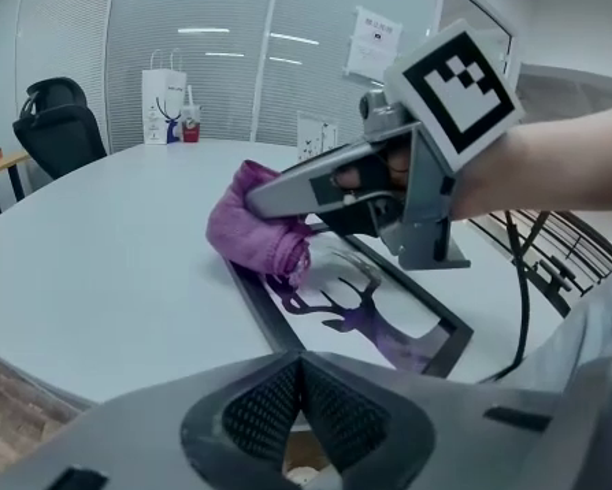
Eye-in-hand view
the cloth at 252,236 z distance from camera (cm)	14.7
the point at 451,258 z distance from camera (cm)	14.6
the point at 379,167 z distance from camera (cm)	12.0
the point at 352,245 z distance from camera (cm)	24.0
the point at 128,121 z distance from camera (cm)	99.9
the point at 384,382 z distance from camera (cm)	6.7
